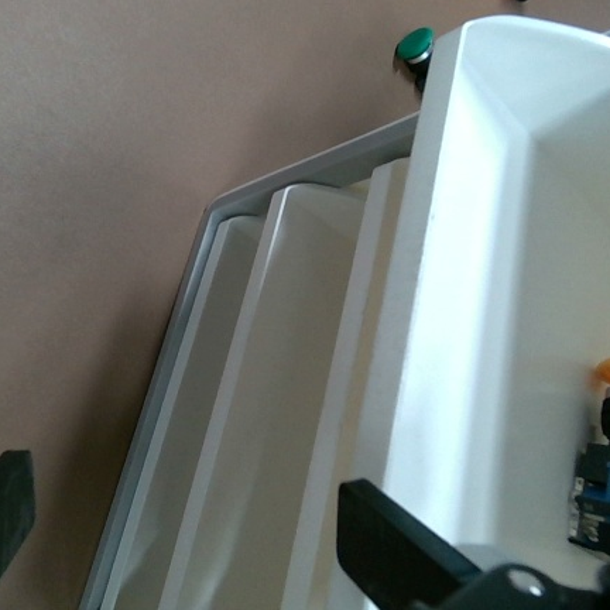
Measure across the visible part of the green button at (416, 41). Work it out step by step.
Physical size ~ 4.1 cm
Edge pixels: (400, 58), (430, 28)
Apparent size = sqrt((430 - 400)**2 + (58 - 28)**2) = 42 px
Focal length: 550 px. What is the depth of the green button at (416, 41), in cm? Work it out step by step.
Depth = focal length * physical size / apparent size = 550 * 4.1 / 42 = 53.7 cm
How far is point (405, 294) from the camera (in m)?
0.161
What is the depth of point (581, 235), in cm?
23.1
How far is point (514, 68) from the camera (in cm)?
19.6
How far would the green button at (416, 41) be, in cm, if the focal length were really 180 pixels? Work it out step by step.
Depth = focal length * physical size / apparent size = 180 * 4.1 / 42 = 17.6 cm
